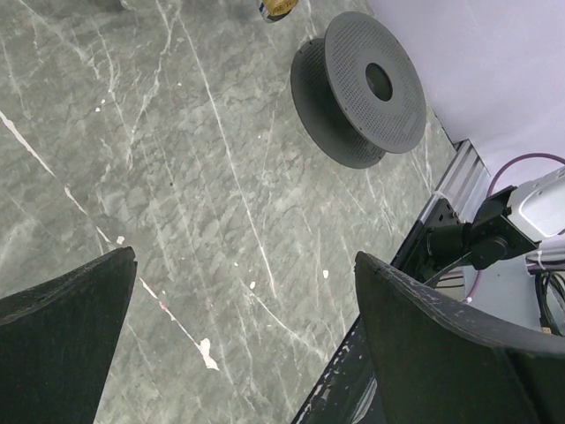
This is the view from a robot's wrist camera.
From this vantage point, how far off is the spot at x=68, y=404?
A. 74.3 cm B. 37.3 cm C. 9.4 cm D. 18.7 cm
C.
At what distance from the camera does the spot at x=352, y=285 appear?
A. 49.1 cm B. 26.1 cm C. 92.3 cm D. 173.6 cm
A.
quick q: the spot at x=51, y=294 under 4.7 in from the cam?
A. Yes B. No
A.
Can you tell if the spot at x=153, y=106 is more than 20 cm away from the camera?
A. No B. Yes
B.
